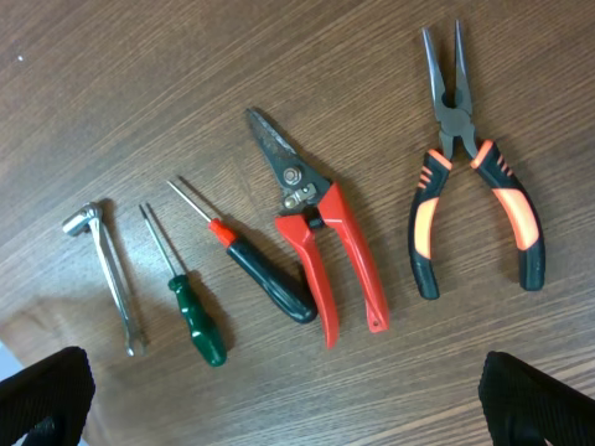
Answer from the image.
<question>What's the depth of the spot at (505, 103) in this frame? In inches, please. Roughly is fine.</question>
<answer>Looks like 9 in.</answer>
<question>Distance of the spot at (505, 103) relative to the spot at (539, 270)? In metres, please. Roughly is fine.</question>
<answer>0.10 m or so.</answer>
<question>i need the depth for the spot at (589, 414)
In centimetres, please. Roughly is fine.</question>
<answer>Maybe 7 cm.</answer>
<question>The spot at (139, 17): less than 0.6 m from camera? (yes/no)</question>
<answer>Yes</answer>
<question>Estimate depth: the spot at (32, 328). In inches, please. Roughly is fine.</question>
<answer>14 in from the camera.</answer>
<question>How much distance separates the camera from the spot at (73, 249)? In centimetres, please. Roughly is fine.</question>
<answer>I'd estimate 34 cm.</answer>
